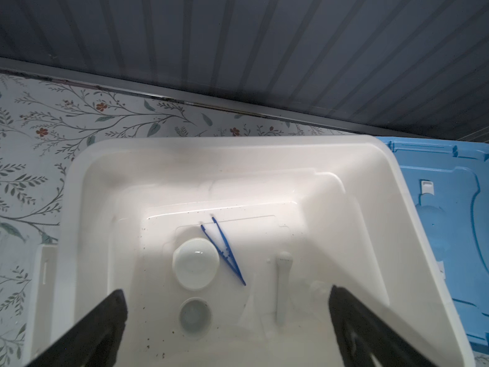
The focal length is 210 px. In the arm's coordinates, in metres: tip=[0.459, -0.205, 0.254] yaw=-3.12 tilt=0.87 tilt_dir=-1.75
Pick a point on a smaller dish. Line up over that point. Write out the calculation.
Smaller dish: at (196, 259)
Spot straight below the gripper: (190, 281)
Offset right in the picture ≈ 0.006 m
Offset up in the picture ≈ 0.027 m
Picture right, in the arm's axes = (cos(yaw), sin(yaw)) = (cos(-3.12), sin(-3.12)) = (-1.000, -0.022)
Picture up, in the arm's axes = (-sin(yaw), cos(yaw)) = (0.022, -1.000)
Move = offset right × picture right + offset up × picture up = 0.006 × (-1.000, -0.022) + 0.027 × (0.022, -1.000) = (-0.005, -0.027) m
Goal = tip + move = (0.459, -0.205) + (-0.005, -0.027) = (0.454, -0.232) m
Distance to move = √((-0.005)² + (-0.027)²) = 0.027 m
Lined up before moving (within 0.02 m)? 0.027 ≥ 0.02, so no
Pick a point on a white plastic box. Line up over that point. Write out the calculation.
White plastic box: at (312, 197)
Spot straight below the gripper: (190, 281)
Offset right in the picture ≈ 0.194 m
Offset up in the picture ≈ 0.119 m
Picture right, in the arm's axes = (cos(yaw), sin(yaw)) = (cos(-3.12), sin(-3.12)) = (-1.000, -0.022)
Picture up, in the arm's axes = (-sin(yaw), cos(yaw)) = (0.022, -1.000)
Move = offset right × picture right + offset up × picture up = 0.194 × (-1.000, -0.022) + 0.119 × (0.022, -1.000) = (-0.191, -0.123) m
Goal = tip + move = (0.459, -0.205) + (-0.191, -0.123) = (0.268, -0.328) m
Distance to move = √((-0.191)² + (-0.123)²) = 0.227 m
Lined up before moving (within 0.02 m)? 0.227 ≥ 0.02, so no
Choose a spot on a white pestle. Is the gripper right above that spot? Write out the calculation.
White pestle: at (285, 257)
Spot straight below the gripper: (190, 281)
Offset right in the picture ≈ 0.153 m
Offset up in the picture ≈ 0.030 m
Picture right, in the arm's axes = (cos(yaw), sin(yaw)) = (cos(-3.12), sin(-3.12)) = (-1.000, -0.022)
Picture up, in the arm's axes = (-sin(yaw), cos(yaw)) = (0.022, -1.000)
Move = offset right × picture right + offset up × picture up = 0.153 × (-1.000, -0.022) + 0.030 × (0.022, -1.000) = (-0.152, -0.033) m
Goal = tip + move = (0.459, -0.205) + (-0.152, -0.033) = (0.307, -0.238) m
Distance to move = √((-0.152)² + (-0.033)²) = 0.156 m
Lined up (within 0.02 m)? 0.156 ≥ 0.02, so no
